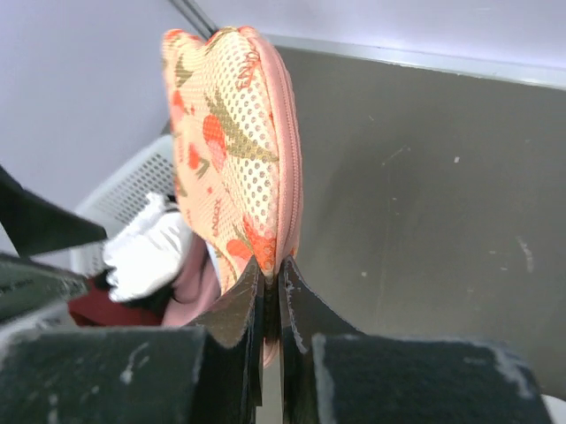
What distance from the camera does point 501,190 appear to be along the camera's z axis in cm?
40.5

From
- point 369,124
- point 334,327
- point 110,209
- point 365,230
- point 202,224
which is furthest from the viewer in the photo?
point 110,209

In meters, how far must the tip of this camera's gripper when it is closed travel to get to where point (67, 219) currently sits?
0.254

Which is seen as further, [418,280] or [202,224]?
[418,280]

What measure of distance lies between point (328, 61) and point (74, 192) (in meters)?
0.555

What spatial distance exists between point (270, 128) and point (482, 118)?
1.375 feet

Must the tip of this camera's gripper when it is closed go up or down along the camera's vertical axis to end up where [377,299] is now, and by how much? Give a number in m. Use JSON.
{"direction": "down", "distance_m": 0.087}

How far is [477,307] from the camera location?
1.256 ft

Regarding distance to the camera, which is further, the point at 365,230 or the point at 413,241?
the point at 365,230

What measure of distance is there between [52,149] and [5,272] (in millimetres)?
509

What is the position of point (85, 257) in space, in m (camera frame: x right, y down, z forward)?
(-0.334, 0.072, 0.582)

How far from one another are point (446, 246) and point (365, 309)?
0.126 metres

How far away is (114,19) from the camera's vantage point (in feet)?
2.083

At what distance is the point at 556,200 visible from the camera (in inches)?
14.84

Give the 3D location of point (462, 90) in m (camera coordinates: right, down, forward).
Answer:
(0.242, -0.168, 0.462)

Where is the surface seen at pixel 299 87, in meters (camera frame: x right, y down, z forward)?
(0.028, -0.219, 0.594)

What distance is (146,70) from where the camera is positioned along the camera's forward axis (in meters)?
0.717

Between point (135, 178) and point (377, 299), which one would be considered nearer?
point (377, 299)

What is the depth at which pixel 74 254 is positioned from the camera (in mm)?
577

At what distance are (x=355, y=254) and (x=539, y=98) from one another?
0.294m

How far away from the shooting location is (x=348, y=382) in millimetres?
31

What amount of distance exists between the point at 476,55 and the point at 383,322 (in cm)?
38.1

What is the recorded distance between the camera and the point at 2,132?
57.1 centimetres

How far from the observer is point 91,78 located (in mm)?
642

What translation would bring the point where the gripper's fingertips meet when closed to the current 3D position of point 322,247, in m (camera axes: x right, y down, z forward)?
(0.059, 0.026, 0.340)

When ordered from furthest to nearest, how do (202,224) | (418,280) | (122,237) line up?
(122,237) > (418,280) > (202,224)

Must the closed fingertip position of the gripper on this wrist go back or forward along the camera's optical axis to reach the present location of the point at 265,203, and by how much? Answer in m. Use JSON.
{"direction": "back", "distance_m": 0.028}
